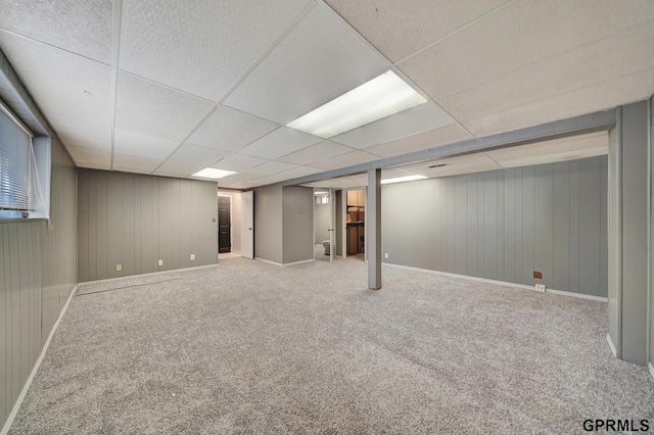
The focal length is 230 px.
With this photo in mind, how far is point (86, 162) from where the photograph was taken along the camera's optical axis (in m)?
4.02

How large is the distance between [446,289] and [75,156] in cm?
651

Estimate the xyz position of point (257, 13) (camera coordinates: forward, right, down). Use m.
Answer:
(1.12, -0.34, -0.98)

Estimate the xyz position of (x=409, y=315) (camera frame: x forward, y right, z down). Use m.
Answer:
(3.09, 1.09, 1.30)

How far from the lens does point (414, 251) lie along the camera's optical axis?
574 centimetres

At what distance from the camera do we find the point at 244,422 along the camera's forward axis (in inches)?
58.0

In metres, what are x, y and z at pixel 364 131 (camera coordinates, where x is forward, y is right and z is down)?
(2.61, 0.42, -0.97)

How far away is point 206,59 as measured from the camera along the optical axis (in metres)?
1.43

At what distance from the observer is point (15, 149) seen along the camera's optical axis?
1939 mm

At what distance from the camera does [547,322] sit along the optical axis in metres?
2.88

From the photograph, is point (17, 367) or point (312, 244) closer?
point (17, 367)

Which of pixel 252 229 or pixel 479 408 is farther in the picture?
pixel 252 229

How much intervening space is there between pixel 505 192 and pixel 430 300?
104 inches

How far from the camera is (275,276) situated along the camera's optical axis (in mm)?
5145

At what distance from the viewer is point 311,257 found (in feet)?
22.6

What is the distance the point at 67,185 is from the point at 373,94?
177 inches

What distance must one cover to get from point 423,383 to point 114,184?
6224mm

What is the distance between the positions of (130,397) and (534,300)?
16.5 feet

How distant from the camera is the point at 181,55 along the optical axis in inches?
54.7

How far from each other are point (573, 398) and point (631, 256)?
1.36m

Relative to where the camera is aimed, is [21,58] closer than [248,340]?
Yes

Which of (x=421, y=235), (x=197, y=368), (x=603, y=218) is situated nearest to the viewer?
(x=197, y=368)

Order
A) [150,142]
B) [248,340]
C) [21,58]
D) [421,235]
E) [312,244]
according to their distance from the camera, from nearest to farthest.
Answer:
[21,58] → [248,340] → [150,142] → [421,235] → [312,244]
